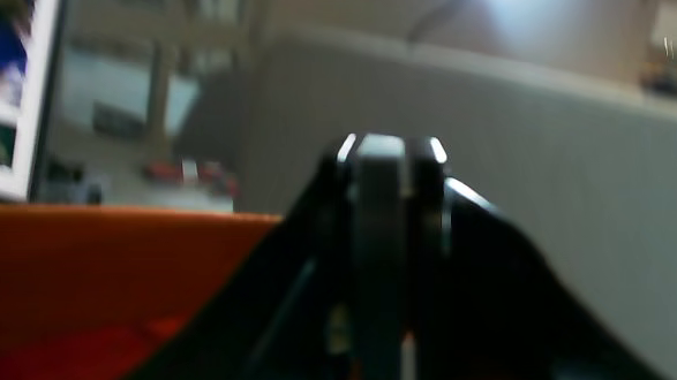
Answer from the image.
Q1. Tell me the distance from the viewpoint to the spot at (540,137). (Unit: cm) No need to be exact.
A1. 61 centimeters.

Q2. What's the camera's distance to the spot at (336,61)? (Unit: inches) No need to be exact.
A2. Depth: 27 inches.

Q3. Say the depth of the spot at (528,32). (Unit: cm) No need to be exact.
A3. Its depth is about 258 centimeters.

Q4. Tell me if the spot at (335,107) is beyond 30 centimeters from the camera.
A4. Yes.

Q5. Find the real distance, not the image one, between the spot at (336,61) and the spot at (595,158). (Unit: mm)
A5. My estimate is 294 millimeters.

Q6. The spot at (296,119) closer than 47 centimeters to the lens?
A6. No.

